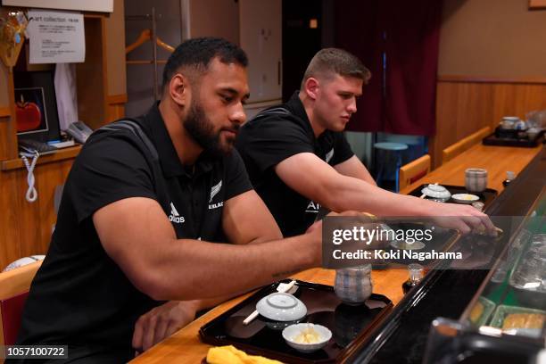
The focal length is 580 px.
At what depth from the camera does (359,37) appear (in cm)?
611

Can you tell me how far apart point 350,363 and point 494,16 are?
5459 millimetres

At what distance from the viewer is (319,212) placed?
2717 mm

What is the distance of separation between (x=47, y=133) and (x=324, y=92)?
1875 millimetres

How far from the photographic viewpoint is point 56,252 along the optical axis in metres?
1.61

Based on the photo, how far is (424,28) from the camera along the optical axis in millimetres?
5828

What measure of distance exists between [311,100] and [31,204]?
70.0 inches

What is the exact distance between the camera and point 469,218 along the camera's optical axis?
4.56 feet

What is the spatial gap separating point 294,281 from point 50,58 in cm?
240

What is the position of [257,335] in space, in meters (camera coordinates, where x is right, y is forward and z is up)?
(-0.04, 1.35, -0.36)

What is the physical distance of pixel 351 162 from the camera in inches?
116

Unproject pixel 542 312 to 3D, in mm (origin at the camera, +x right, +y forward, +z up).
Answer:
(443, 947, -215)

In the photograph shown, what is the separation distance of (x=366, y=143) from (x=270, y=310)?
5.43 metres

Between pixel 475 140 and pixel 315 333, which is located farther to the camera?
pixel 475 140

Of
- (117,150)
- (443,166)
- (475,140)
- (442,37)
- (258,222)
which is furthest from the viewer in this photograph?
(442,37)

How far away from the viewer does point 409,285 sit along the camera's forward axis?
1.61 metres

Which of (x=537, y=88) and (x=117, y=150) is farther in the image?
(x=537, y=88)

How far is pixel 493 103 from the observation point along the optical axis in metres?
5.78

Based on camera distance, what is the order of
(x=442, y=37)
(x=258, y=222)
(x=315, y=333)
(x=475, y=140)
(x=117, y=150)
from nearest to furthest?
(x=315, y=333) → (x=117, y=150) → (x=258, y=222) → (x=475, y=140) → (x=442, y=37)

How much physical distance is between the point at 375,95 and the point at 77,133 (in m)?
3.51

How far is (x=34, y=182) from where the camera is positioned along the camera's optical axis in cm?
330

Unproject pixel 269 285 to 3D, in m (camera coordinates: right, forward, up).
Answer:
(-0.01, 1.63, -0.29)

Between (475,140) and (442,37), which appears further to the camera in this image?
(442,37)
